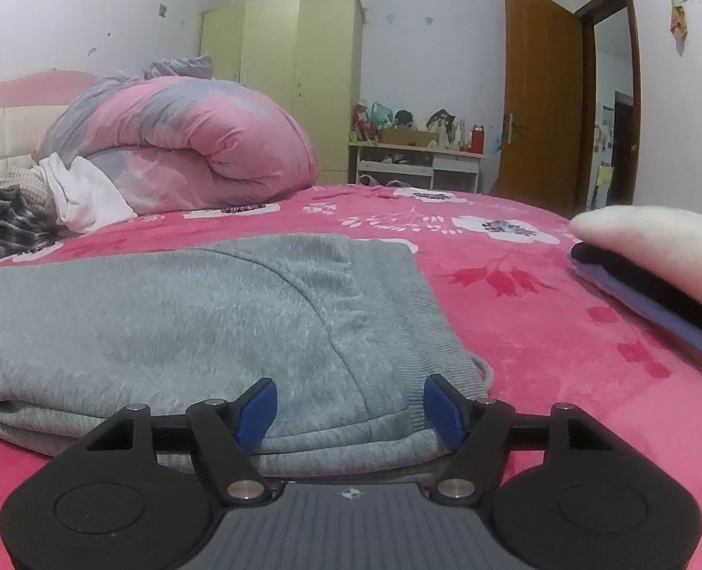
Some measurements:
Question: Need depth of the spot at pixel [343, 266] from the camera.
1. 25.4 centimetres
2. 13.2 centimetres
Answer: 1

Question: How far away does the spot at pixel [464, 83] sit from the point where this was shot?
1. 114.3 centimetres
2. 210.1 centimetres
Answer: 2

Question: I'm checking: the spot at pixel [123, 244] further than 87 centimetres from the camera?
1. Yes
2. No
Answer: 2

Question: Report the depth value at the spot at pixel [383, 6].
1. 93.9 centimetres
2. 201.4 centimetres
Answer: 2

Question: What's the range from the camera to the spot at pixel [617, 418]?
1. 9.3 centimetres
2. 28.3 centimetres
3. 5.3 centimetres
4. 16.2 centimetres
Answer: 4

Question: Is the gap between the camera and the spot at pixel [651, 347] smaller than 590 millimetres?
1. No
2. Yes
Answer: 2

